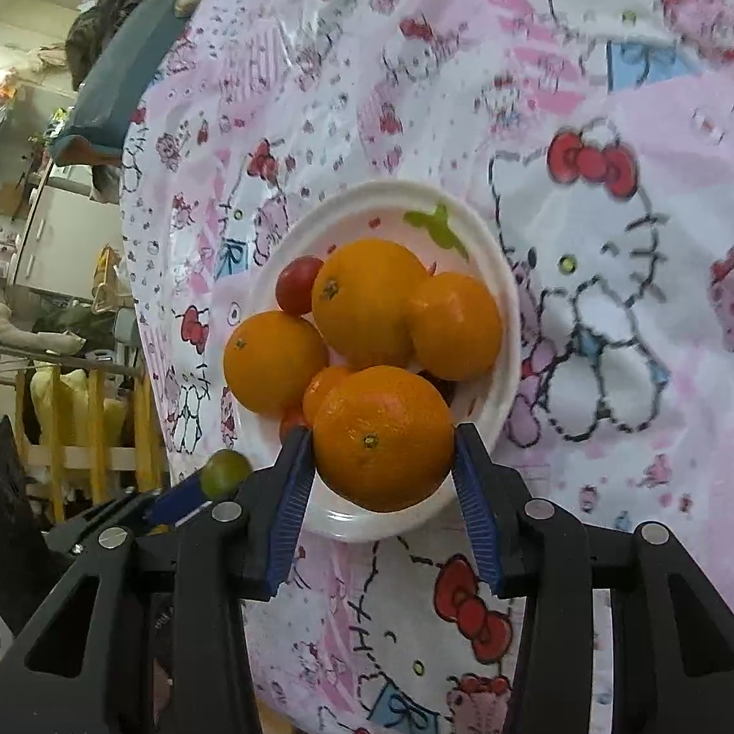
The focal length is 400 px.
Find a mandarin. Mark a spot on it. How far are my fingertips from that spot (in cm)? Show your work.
Where the fingertips would meet: pixel (385, 445), depth ≈ 12.9 cm
Mandarin: pixel (383, 439), depth ≈ 10.4 cm
Forward = object depth - fingertip depth = 10.4 - 12.9 = -2.5 cm
Right of the fingertips ≈ -0.1 cm
Down from the fingertips ≈ -0.9 cm
Straight-line distance = √(forward² + right² + down²) = √((-2.5)² + (-0.1)² + (-0.9)²) = 2.7 cm
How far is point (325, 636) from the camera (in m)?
0.202
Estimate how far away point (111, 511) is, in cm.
17.7
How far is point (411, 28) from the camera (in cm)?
21.3
